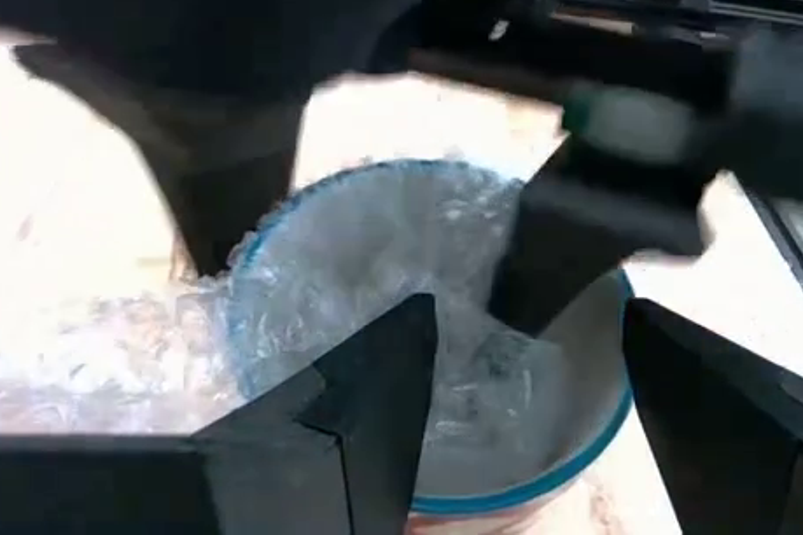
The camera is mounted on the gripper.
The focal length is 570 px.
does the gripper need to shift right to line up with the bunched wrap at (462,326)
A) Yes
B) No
B
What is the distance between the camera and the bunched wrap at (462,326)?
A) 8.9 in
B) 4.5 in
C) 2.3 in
B
